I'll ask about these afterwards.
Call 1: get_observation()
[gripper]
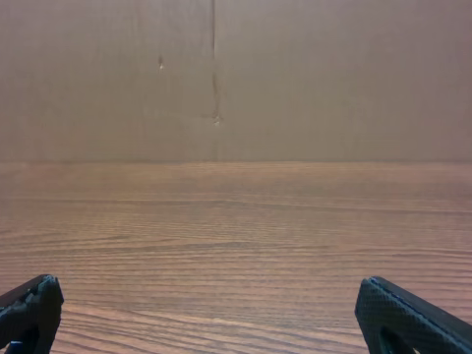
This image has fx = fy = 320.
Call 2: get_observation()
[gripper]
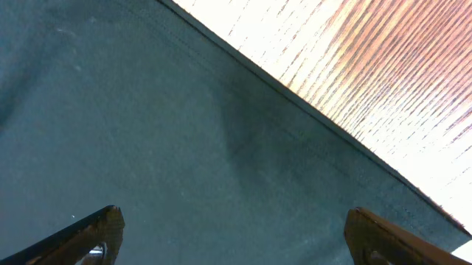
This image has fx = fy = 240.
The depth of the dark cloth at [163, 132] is 19.3 cm.
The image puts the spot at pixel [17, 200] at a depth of 27.8 cm.
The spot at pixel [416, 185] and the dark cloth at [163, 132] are 18.4 cm apart.
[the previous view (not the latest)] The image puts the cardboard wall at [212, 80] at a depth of 58.7 cm.
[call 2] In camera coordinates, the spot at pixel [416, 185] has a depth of 15.6 cm.
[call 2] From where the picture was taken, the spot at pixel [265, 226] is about 19.8 cm away.
